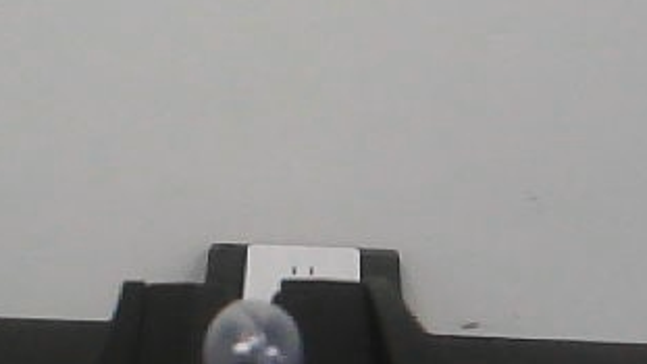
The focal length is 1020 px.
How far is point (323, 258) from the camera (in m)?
0.784
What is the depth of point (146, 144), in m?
0.798
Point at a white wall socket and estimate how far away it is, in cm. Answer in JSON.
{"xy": [269, 263], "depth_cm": 78.3}
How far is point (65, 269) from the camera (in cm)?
82.3
